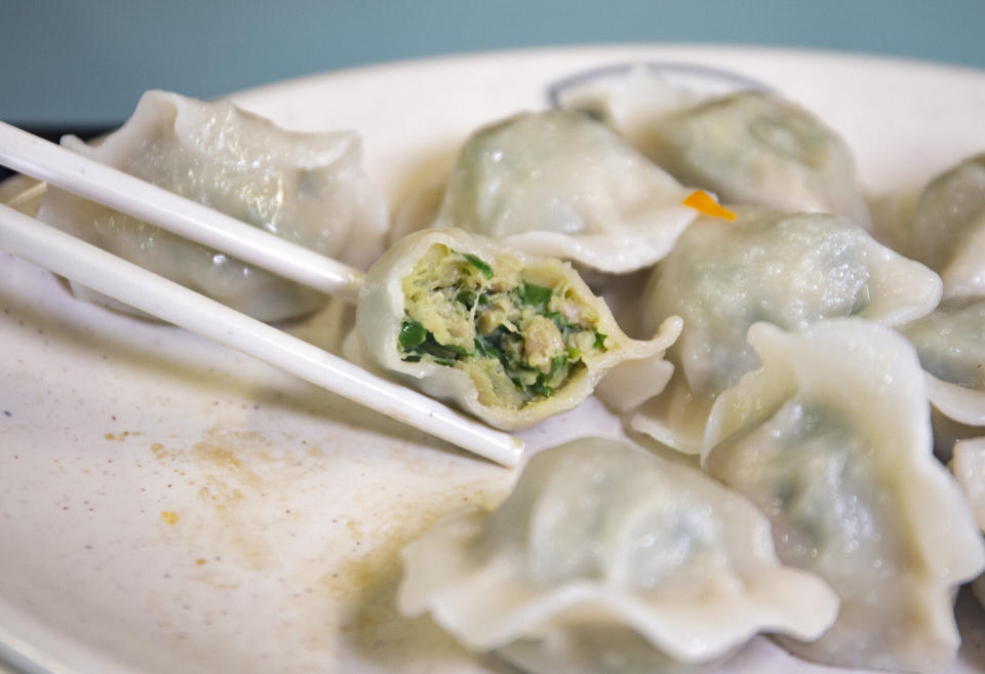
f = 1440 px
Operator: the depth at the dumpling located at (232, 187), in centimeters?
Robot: 23.7
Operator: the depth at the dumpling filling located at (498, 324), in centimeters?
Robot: 21.8
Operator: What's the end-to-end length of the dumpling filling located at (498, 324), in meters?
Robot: 0.032
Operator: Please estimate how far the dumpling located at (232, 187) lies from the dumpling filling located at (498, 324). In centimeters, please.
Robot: 5.3
